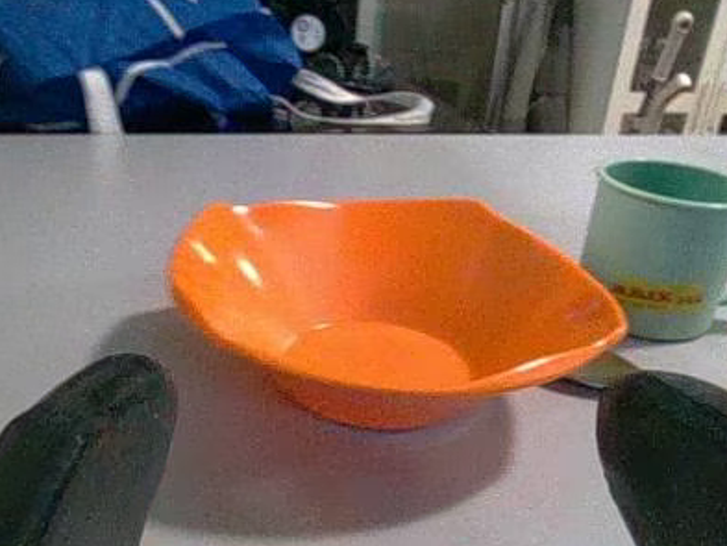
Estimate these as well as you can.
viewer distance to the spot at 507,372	25.3cm
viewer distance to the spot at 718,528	7.6cm
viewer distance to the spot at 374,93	95.6cm
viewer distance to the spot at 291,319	37.1cm
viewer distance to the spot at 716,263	38.8cm
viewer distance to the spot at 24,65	67.3cm
